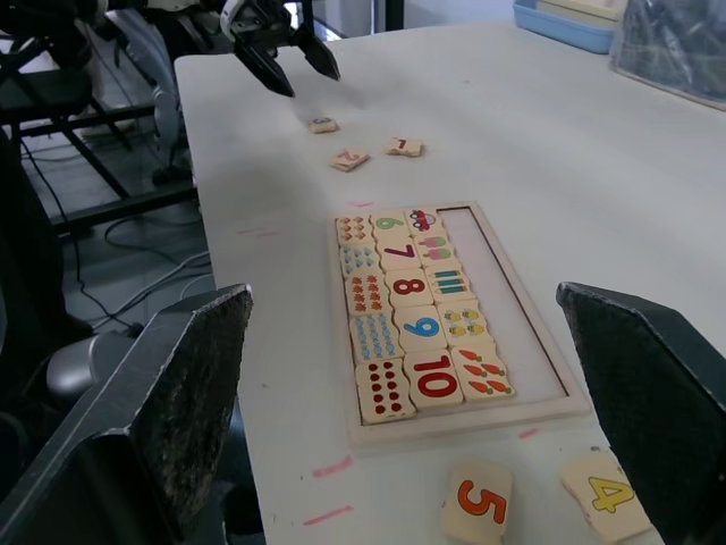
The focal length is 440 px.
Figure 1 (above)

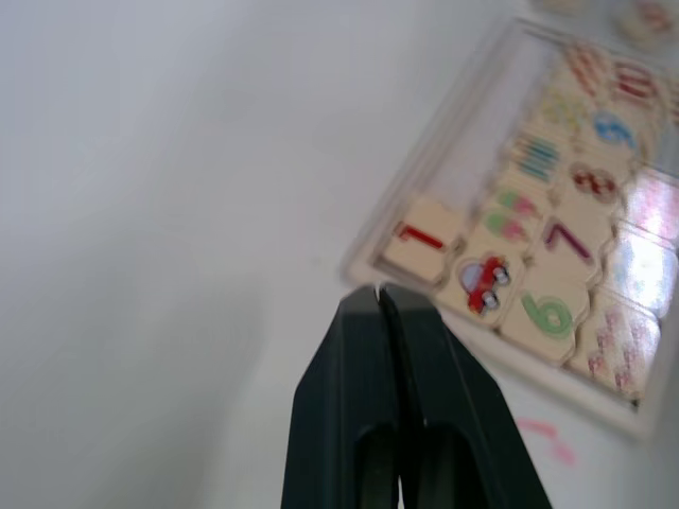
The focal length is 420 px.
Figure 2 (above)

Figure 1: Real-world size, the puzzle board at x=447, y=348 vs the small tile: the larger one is the puzzle board.
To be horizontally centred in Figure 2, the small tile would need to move left.
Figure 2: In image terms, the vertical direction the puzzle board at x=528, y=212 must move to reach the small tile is down.
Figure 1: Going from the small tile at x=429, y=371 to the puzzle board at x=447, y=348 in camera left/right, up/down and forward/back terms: 1.3 centimeters right, 1.1 centimeters up and 1.2 centimeters forward.
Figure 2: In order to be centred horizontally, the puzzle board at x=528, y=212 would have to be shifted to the left.
